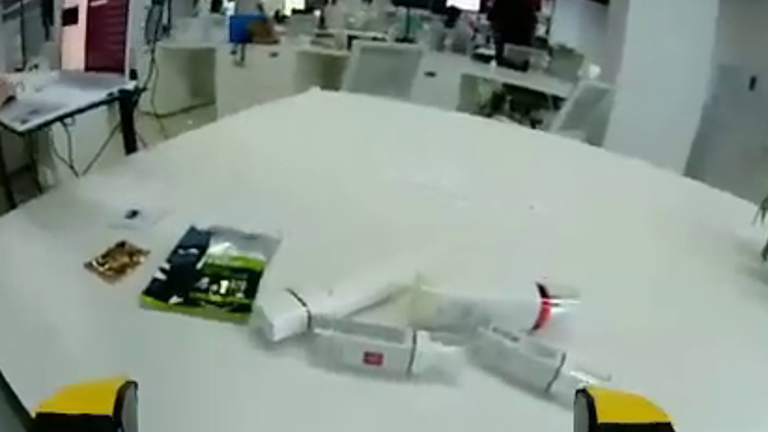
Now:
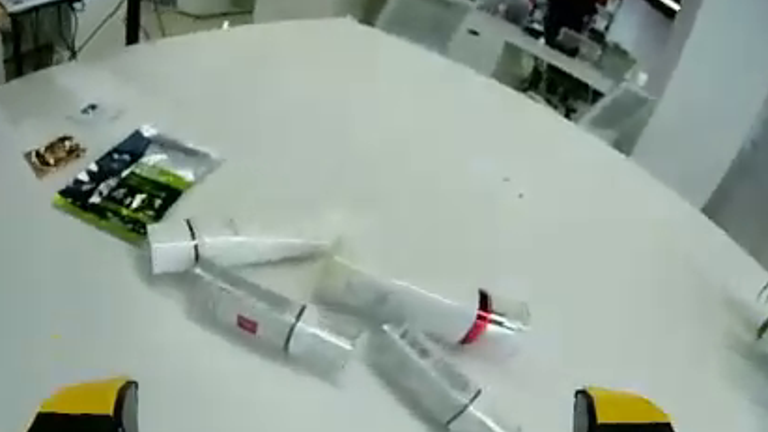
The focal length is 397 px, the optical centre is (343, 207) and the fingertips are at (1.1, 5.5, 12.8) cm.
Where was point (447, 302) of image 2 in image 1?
[516, 299]
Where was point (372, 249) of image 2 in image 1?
[443, 275]
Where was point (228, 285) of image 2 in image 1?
[345, 333]
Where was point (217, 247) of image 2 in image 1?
[325, 306]
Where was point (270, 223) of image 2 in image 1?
[353, 277]
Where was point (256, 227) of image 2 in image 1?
[347, 283]
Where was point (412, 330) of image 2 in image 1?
[498, 326]
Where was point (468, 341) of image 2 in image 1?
[539, 325]
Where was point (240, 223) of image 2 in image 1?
[332, 283]
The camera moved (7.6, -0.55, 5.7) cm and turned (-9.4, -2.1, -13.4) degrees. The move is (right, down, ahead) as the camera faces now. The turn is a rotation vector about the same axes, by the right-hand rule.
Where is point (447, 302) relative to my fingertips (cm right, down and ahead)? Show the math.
Match in image 1: (516, 299)
Lens distortion: too large to triangulate
Depth by eye ≈ 27.5 cm
Right of the camera ≈ 7.5 cm
Down from the camera ≈ 6.9 cm
From the fingertips = (right, down, depth) − fingertips = (7.5, 6.9, 27.5) − (1.1, 5.5, 12.8) = (6.4, 1.4, 14.7) cm
Between the fingers? no
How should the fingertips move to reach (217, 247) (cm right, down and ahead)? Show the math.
Match in image 1: (325, 306)
Lens distortion: small
Corrected for the turn = (325, 306) rotated by (9.4, 2.1, 13.4) degrees = (325, 234)
Parallax in x = 325 − 217 = 108 px
Pixels from centre = 325 − 343 = -18 px
Depth = (focal length × move right − pixels from centre × move ahead) / parallax = (397 × 7.6 − (-18) × 5.7) / 108 = (3017.2 − (-102.6)) / 108 = 3119.8 / 108 = 28.9 cm
Right of the camera ≈ -9.6 cm
Down from the camera ≈ 3.0 cm
From the fingertips = (right, down, depth) − fingertips = (-9.6, 3.0, 28.9) − (1.1, 5.5, 12.8) = (-10.7, -2.5, 16.1) cm
Between the fingers? no
